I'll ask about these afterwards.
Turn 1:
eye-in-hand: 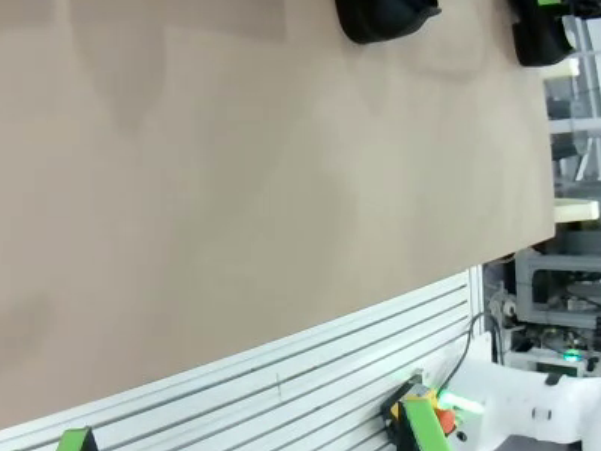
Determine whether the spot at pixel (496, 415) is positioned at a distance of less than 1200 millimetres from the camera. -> Yes
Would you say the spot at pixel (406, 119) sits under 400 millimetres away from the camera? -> No
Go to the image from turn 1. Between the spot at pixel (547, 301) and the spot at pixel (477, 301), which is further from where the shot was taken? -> The spot at pixel (547, 301)
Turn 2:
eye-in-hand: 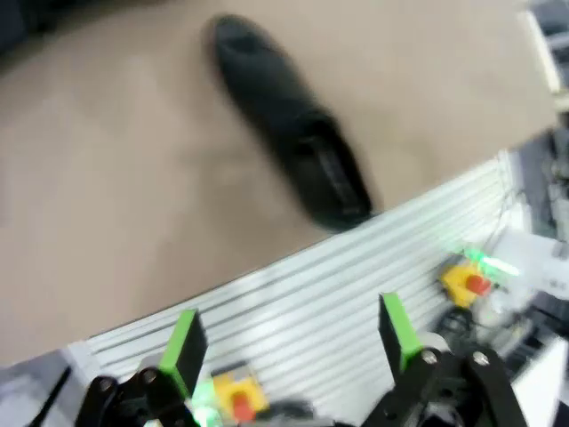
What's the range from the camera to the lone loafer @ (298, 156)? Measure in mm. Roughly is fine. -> 296 millimetres
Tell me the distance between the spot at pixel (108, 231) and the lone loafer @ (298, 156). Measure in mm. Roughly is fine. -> 228 millimetres
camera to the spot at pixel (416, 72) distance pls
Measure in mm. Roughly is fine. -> 407 millimetres
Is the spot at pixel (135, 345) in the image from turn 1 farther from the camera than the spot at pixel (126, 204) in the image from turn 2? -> Yes
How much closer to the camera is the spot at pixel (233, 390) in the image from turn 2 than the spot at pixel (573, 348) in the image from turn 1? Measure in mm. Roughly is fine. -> 2139 millimetres
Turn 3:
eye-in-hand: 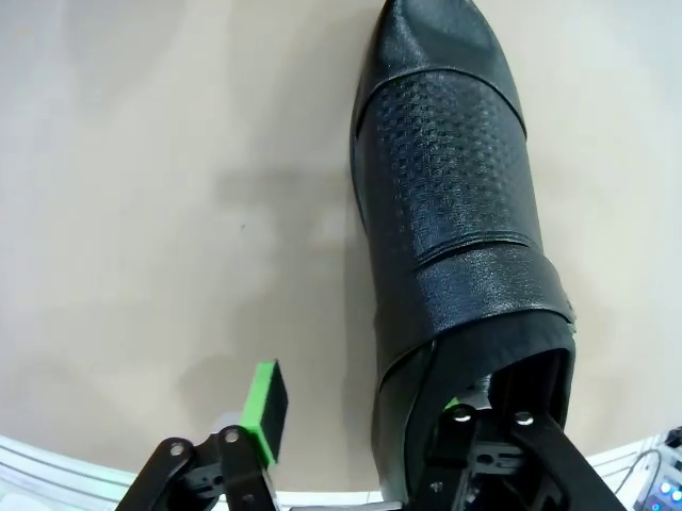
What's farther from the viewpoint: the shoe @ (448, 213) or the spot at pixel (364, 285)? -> The spot at pixel (364, 285)
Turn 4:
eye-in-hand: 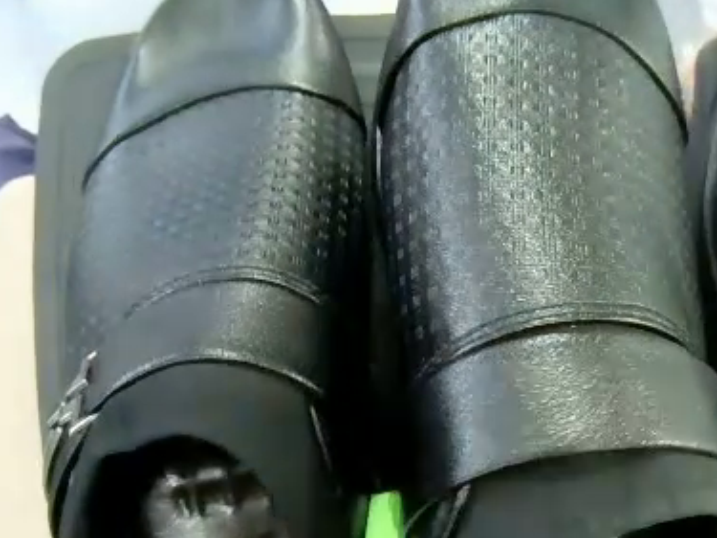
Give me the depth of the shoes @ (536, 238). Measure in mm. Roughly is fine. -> 119 millimetres
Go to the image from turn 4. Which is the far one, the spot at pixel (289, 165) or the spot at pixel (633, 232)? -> The spot at pixel (289, 165)
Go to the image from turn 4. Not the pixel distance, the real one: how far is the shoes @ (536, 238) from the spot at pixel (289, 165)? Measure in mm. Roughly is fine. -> 70 millimetres
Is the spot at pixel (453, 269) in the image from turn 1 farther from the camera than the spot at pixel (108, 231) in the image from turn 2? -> Yes
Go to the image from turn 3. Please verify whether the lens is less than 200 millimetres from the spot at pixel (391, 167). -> Yes
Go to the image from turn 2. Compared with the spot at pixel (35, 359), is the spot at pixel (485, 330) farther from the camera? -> No
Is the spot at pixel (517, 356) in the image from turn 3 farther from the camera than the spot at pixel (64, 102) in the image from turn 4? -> No
